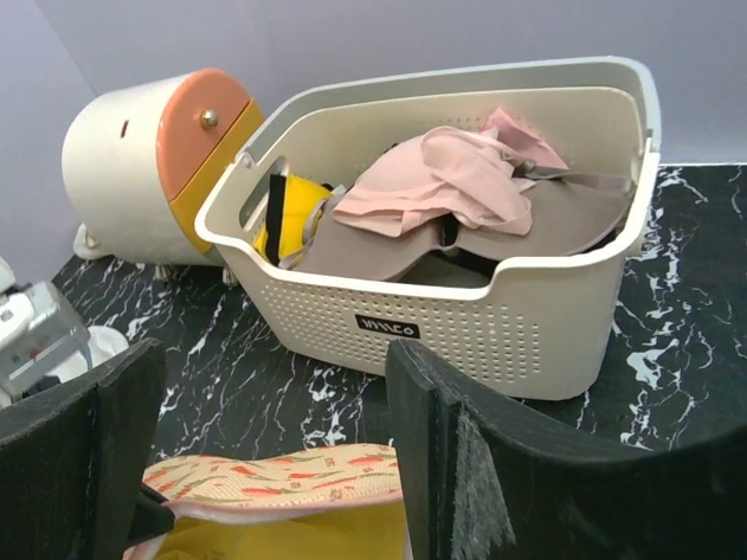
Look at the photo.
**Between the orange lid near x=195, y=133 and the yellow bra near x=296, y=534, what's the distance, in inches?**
17.1 in

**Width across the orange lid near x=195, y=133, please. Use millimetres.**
74 mm

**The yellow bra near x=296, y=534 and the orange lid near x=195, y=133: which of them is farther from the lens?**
the orange lid

